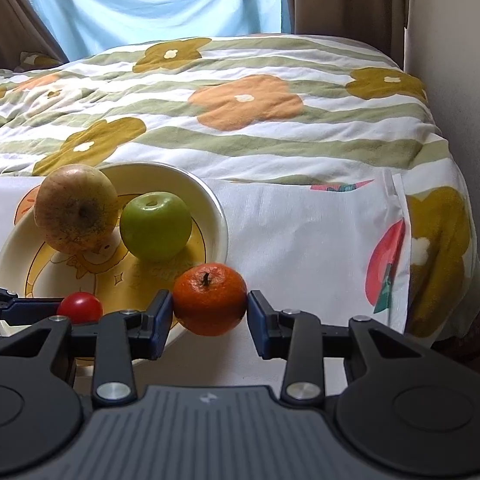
Rotating the picture 90 degrees counterclockwise, which would sit farther right, the green fruit at pixel 155,223 or the tomato at pixel 81,307?
Answer:
the tomato
From the viewpoint of someone looking back toward the camera, is the green fruit at pixel 155,223 right of the tomato at pixel 81,307?
Answer:
no
With x counting up from the image's left edge, would assigning the green fruit at pixel 155,223's x to the tomato at pixel 81,307 by mistake give an x that is too small or too large?
Answer:
too large
